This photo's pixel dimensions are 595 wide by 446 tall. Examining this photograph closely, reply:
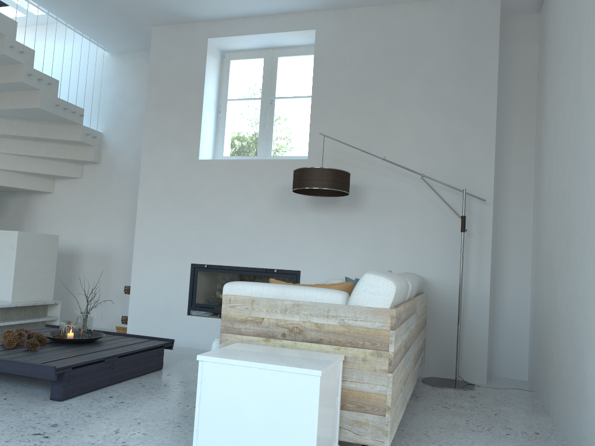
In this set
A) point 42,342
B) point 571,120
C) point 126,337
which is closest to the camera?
point 571,120

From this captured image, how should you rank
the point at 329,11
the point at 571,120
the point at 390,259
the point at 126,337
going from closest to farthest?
the point at 571,120, the point at 126,337, the point at 390,259, the point at 329,11

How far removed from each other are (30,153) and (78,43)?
5.03 ft

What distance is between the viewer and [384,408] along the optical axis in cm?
214

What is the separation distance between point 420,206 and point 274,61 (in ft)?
7.11

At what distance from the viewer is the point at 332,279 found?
4357 millimetres

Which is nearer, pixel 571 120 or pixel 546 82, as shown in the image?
pixel 571 120

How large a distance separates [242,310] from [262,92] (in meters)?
3.40

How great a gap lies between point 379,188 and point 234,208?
1389mm

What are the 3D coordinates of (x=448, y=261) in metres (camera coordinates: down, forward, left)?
(0.26, 4.28, -1.26)

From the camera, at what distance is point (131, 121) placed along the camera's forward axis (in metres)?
5.98

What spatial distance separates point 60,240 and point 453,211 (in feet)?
15.0

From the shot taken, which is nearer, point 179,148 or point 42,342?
point 42,342

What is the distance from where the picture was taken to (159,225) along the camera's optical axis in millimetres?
5139

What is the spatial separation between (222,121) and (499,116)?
2.70m

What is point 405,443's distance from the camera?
8.50 ft

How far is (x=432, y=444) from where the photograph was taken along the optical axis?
8.53ft

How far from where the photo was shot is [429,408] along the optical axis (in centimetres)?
329

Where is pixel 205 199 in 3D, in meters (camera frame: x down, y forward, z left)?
(-0.29, 5.01, 0.89)

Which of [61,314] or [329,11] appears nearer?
[329,11]

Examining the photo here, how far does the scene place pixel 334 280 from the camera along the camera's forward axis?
4.32 m

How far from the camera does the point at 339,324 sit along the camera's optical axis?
87.7 inches

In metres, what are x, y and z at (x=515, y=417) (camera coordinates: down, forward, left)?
(1.17, 3.21, -1.36)
